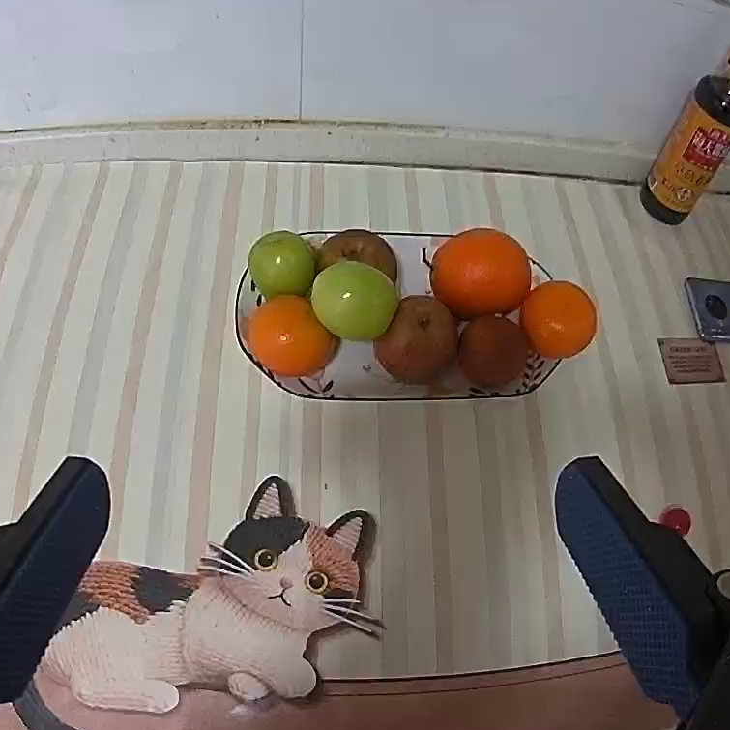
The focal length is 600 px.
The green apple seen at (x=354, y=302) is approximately 6 cm in width.
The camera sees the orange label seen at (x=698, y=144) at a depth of 49 cm.
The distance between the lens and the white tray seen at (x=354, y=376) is 46 cm.
